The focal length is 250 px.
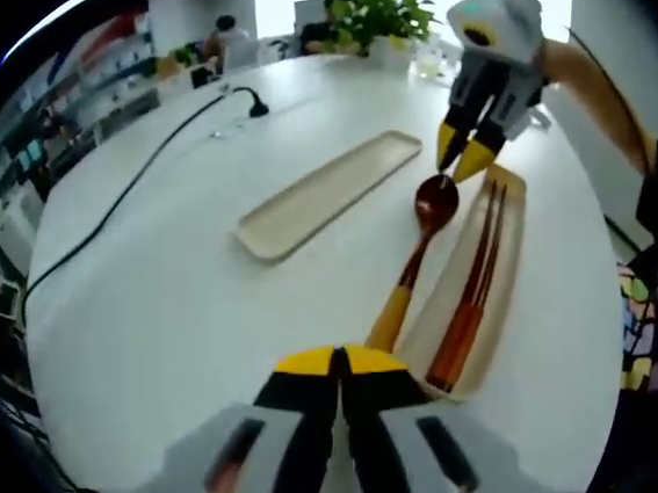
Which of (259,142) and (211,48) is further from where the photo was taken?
(211,48)

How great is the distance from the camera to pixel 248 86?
543 millimetres

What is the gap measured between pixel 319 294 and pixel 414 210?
110 mm

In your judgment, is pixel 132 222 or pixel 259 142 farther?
pixel 259 142

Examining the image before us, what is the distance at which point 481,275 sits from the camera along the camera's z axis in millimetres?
150

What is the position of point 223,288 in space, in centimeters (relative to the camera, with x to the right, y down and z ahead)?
(-7.4, 2.9, 15.7)

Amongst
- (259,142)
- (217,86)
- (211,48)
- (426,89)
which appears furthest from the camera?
(211,48)

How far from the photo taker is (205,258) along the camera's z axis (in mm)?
174

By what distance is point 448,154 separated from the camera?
19.1cm

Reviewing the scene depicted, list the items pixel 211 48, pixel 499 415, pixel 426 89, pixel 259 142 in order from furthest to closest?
1. pixel 211 48
2. pixel 426 89
3. pixel 259 142
4. pixel 499 415

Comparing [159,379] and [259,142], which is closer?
[159,379]

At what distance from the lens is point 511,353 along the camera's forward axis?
0.374 feet

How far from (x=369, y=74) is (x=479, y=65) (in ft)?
1.85

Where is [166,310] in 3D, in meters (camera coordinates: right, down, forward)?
(-0.119, 0.047, 0.144)

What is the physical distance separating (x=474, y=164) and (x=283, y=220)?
167mm

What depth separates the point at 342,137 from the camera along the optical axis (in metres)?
0.29

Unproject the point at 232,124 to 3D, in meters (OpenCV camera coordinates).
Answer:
(-0.164, -0.201, 0.347)

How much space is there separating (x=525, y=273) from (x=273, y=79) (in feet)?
2.43

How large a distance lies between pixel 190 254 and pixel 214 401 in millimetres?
117

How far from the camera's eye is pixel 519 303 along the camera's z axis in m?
0.14

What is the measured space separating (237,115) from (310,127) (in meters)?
0.17

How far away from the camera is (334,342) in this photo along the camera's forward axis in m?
0.13

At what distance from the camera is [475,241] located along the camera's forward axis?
0.17m
